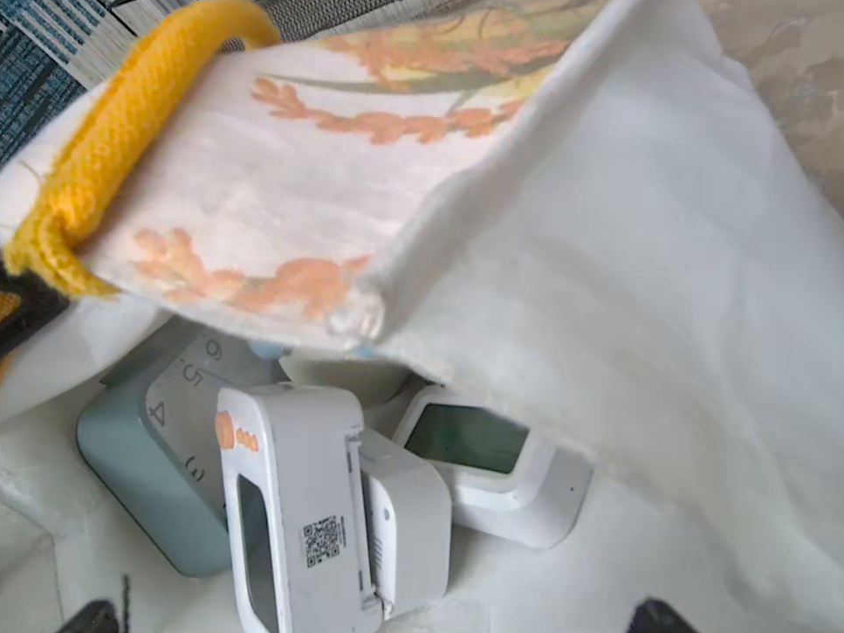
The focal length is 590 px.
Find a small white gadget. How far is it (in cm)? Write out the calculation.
Position in the image: (516, 478)
Edge pixels: (397, 430), (576, 515)
Apparent span = √((576 − 397)² + (515 − 430)²) = 198 px
Real span ≈ 8.5 cm
Depth = focal length × real span / apparent span = 590 × 8.5 / 198 = 25.3 cm
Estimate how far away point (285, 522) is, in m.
0.204
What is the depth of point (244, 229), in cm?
12.7
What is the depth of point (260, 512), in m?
0.227
